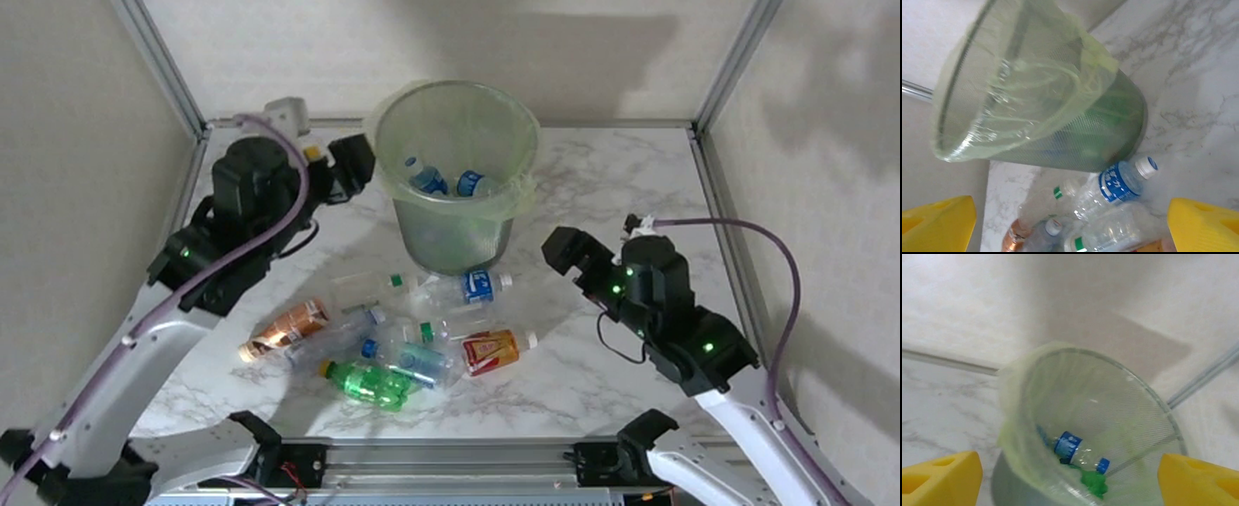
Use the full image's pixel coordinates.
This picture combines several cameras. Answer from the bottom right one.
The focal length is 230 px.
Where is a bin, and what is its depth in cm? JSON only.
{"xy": [1020, 407], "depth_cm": 24.4}
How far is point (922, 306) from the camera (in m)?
0.491
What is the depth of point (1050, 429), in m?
0.519
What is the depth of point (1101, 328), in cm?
60.4
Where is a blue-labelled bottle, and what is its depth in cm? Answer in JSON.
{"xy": [1069, 445], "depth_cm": 46.7}
